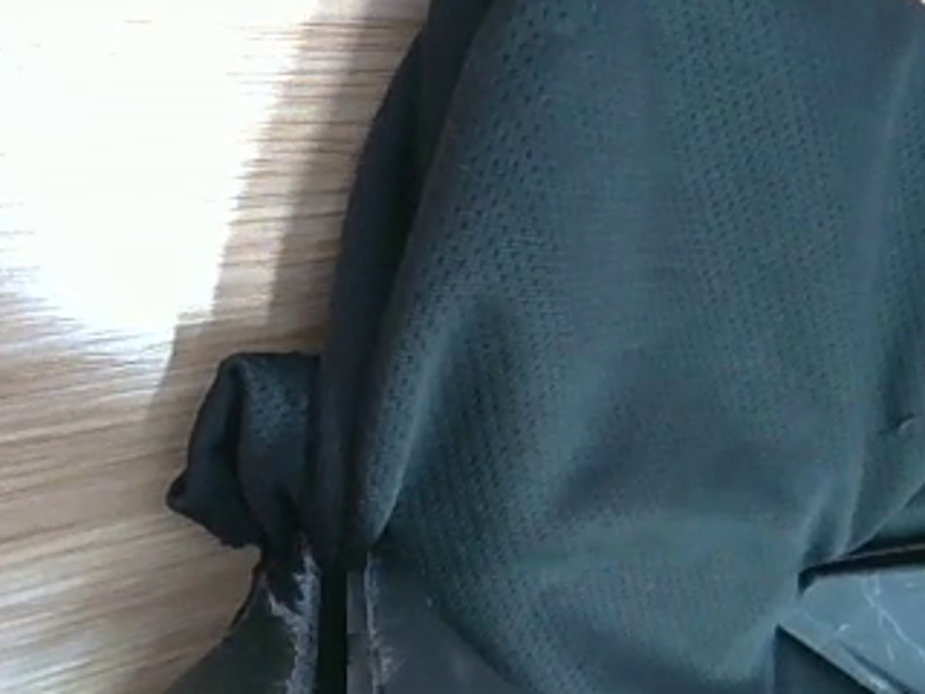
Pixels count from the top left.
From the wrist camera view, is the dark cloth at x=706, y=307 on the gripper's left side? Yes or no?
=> no
